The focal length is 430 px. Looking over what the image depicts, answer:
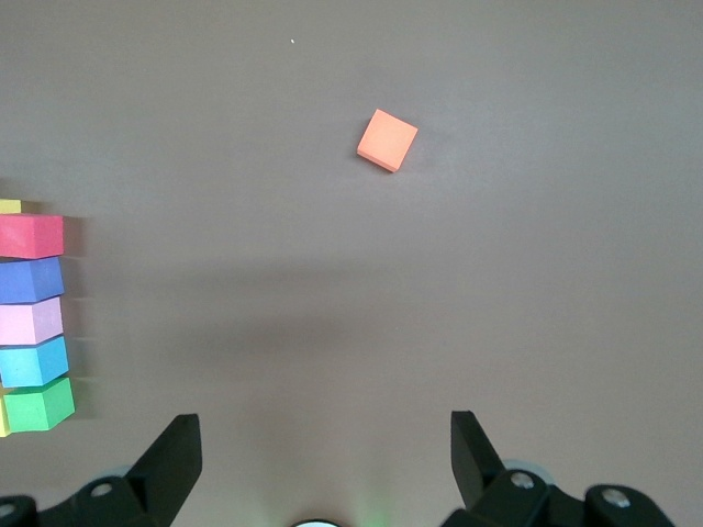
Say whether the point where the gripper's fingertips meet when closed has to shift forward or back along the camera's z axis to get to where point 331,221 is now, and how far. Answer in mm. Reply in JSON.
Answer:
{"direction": "forward", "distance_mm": 481}

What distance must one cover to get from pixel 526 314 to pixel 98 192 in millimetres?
687

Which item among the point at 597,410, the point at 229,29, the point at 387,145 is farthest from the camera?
the point at 597,410

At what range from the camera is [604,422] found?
2.241 feet

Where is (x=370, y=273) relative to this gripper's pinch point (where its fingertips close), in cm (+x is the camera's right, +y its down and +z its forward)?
(3.6, -4.6, 49.2)

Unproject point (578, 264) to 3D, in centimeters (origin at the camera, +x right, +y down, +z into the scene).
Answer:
(34.2, -0.2, 64.5)

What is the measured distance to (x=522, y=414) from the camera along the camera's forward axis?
26.96 inches

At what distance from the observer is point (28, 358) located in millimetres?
625

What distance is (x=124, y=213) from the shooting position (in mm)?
651

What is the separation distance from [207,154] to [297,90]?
16.4 centimetres

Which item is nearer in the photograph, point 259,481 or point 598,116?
point 598,116

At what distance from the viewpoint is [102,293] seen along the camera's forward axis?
671mm

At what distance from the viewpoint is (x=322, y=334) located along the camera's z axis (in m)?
0.673

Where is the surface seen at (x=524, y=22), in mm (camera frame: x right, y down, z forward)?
(241, -344, 596)

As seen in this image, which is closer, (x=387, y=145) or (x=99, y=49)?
(x=387, y=145)

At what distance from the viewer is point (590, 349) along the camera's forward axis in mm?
665

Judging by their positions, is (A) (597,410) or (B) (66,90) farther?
(A) (597,410)

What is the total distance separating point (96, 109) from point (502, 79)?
60.0 cm

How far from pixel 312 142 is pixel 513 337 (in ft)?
1.415

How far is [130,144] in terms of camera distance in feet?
2.082

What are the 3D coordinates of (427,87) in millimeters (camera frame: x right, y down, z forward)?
(107, -258, 612)

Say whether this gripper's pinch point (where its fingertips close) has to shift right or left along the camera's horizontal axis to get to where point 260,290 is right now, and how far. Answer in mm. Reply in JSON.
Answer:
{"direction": "left", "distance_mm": 135}

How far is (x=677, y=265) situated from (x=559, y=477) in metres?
0.388

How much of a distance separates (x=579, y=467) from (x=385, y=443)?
0.324 metres

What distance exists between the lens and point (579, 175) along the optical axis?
2.052 ft

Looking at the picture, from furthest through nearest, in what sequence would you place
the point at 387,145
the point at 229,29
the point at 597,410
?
1. the point at 597,410
2. the point at 229,29
3. the point at 387,145

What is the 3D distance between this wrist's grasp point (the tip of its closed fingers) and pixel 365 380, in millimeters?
534
